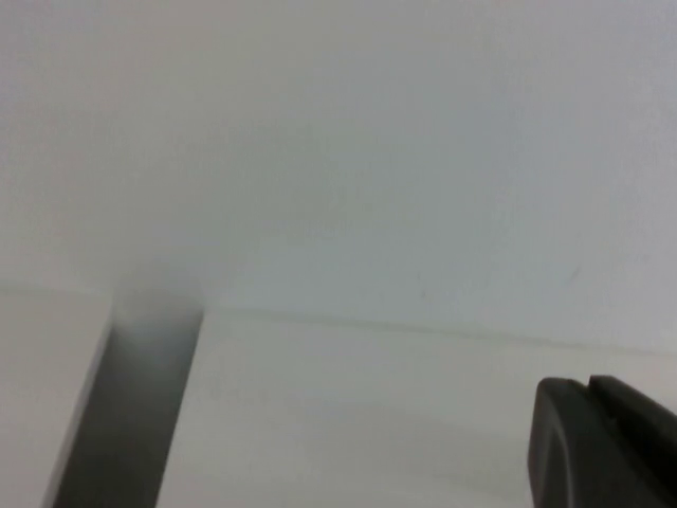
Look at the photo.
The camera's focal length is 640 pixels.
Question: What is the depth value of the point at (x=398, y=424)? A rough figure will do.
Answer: Maybe 56 centimeters.

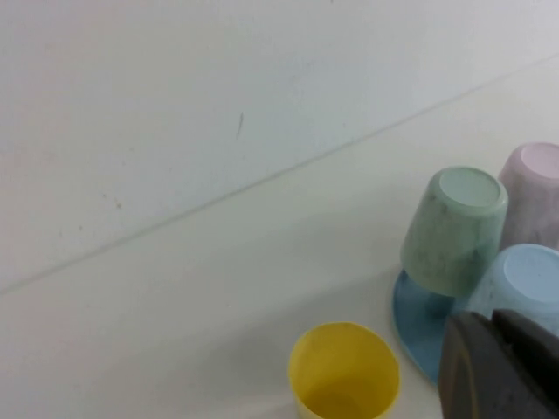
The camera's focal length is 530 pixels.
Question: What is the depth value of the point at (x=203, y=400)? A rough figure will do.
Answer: Maybe 46 centimeters.

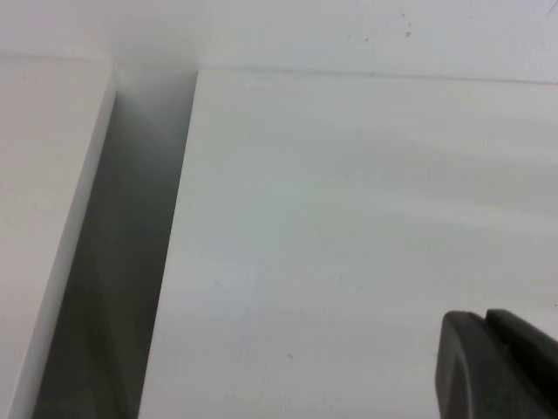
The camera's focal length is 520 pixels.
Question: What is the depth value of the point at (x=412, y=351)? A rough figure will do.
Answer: Maybe 31 centimeters.

